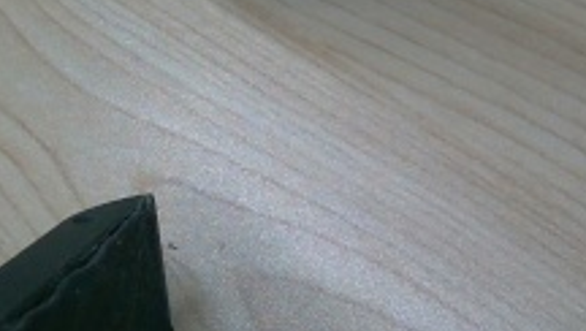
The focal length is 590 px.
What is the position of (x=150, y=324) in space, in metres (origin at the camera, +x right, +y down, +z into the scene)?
(-0.020, 0.022, 0.087)

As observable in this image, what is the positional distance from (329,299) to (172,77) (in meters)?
0.06

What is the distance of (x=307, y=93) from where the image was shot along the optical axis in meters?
0.12

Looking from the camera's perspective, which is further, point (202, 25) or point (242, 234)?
point (202, 25)

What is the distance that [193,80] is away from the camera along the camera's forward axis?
0.407ft

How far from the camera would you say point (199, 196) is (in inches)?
4.38

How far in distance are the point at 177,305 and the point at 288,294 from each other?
0.02 m

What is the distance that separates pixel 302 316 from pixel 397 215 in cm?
2.4

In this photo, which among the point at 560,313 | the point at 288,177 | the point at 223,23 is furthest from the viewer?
the point at 223,23

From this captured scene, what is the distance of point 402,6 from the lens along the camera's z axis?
125 millimetres

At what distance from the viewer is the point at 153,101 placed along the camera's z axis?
0.404ft

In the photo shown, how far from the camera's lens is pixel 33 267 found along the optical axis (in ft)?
0.23

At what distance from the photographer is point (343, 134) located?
113 mm

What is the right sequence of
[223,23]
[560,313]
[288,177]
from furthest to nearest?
[223,23]
[288,177]
[560,313]

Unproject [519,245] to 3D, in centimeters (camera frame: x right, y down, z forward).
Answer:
(3.9, 1.4, 9.6)

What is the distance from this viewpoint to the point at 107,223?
79 millimetres

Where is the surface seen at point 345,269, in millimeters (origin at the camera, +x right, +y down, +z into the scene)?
(9, 18, 100)

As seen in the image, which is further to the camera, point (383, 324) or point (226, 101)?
point (226, 101)

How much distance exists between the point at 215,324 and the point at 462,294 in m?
0.04

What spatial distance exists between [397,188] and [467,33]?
39 millimetres

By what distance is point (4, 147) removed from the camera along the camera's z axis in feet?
0.40

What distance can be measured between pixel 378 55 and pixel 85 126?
59mm

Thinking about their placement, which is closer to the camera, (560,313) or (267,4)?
(560,313)
